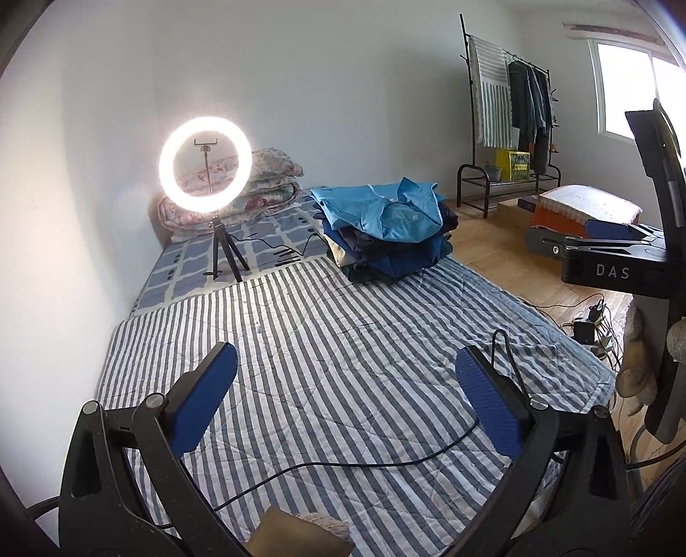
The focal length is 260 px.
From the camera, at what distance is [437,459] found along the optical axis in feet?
0.91

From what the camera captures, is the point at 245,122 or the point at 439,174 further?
the point at 439,174

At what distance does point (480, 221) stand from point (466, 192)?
485 mm

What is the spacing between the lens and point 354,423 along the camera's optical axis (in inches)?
13.72

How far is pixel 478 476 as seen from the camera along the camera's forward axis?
0.781 ft

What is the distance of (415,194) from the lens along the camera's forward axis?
2.123ft

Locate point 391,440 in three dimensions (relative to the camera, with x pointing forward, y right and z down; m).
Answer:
(0.317, 0.068, 0.239)

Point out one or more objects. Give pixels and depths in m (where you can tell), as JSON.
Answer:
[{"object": "lit ring light", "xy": [206, 165]}, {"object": "blue-and-white striped quilt", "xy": [343, 351], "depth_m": 0.479}]

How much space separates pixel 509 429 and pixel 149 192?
5.066 ft

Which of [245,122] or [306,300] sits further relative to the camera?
[245,122]

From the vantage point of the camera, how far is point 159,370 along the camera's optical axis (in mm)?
444

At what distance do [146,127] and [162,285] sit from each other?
104.3cm

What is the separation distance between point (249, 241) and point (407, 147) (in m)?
1.65

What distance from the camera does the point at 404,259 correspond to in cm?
60.7

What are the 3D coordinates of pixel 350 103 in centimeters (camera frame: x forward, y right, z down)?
(173.9, 6.0, -129.5)

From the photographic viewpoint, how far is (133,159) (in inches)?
35.58

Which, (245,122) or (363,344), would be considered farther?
(245,122)

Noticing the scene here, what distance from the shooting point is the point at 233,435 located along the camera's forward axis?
1.082 feet
